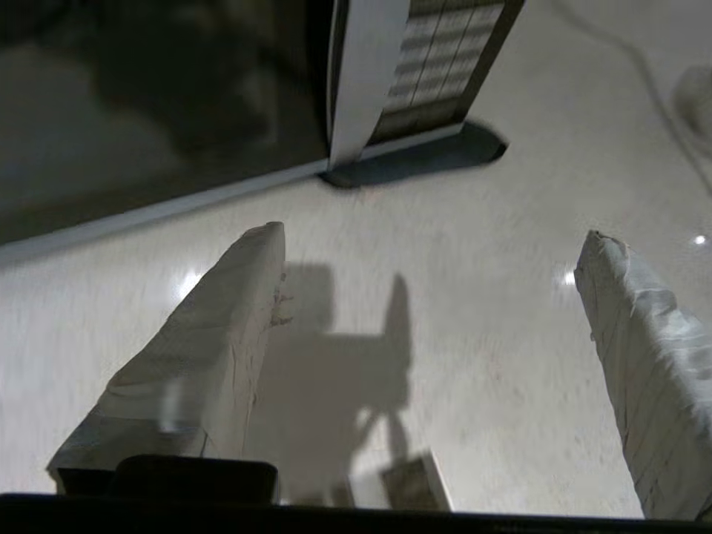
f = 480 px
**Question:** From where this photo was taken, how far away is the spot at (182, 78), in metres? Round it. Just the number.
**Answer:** 0.24

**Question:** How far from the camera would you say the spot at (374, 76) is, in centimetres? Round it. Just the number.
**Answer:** 25

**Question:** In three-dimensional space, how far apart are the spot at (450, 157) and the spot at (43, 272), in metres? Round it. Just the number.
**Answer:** 0.32

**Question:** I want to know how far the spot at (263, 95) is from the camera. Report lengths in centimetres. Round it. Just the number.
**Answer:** 27

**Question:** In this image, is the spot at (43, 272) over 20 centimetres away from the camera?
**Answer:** yes

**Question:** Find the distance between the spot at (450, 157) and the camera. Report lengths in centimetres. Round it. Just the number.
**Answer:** 40

